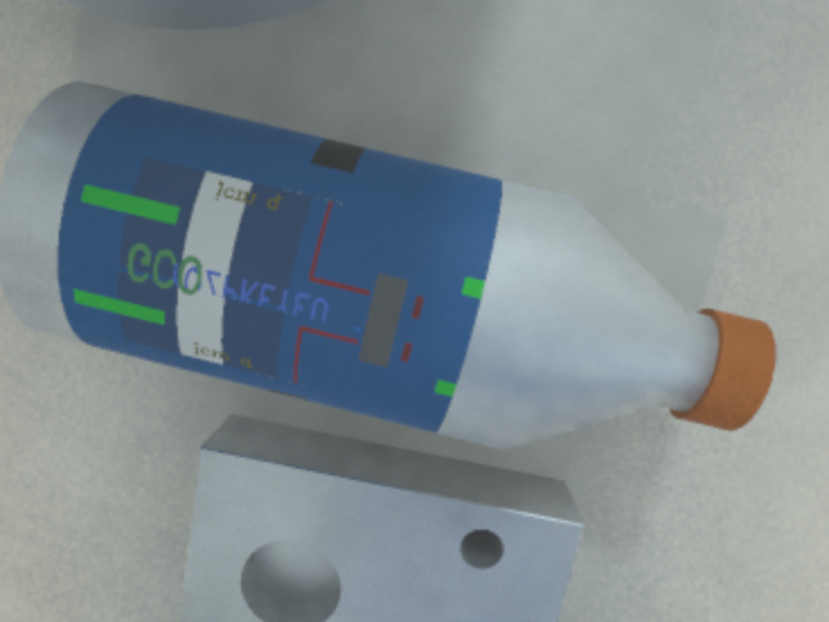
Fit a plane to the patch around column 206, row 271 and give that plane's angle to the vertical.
88 degrees

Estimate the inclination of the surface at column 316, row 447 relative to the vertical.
0 degrees

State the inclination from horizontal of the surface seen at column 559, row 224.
52 degrees

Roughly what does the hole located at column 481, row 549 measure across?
1.3 cm

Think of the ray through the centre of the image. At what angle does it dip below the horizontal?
80 degrees

